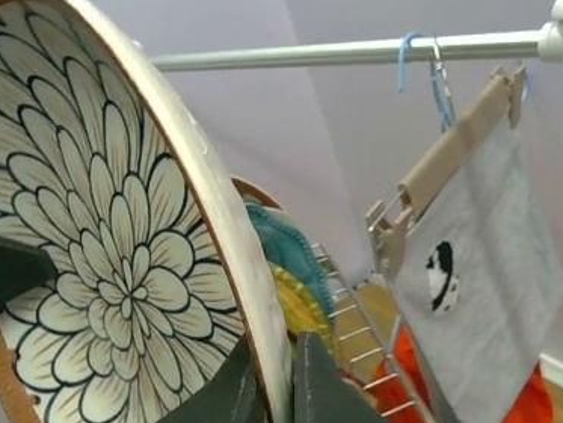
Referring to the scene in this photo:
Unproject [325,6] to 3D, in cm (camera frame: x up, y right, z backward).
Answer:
(30.7, 6.7, -92.3)

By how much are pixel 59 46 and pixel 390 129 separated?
795 millimetres

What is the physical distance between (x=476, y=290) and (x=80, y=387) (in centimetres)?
38.7

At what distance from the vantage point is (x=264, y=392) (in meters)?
0.11

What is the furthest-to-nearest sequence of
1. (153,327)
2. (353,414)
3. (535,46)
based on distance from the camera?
(535,46) → (153,327) → (353,414)

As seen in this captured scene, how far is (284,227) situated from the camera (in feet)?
1.57

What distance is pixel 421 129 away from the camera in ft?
2.87

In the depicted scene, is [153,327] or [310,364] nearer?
[310,364]

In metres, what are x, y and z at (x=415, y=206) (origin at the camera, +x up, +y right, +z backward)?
(0.003, 0.099, -0.436)

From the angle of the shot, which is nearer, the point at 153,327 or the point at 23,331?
the point at 153,327

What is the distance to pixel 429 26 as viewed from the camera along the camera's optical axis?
2.508ft

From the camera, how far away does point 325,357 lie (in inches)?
4.67

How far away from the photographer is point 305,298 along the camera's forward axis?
0.47 meters

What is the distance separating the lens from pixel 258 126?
1021mm

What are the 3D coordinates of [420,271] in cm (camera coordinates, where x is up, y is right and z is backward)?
(-4.7, 10.9, -45.8)

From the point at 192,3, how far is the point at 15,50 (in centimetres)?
76.5

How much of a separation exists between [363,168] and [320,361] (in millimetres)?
964

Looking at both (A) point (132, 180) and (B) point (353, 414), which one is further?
(A) point (132, 180)

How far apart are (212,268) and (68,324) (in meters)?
0.10

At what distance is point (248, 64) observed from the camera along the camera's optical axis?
0.62 m

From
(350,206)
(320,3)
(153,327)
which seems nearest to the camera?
(153,327)

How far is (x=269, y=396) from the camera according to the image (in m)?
0.11

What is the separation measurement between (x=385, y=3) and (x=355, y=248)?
0.53 metres
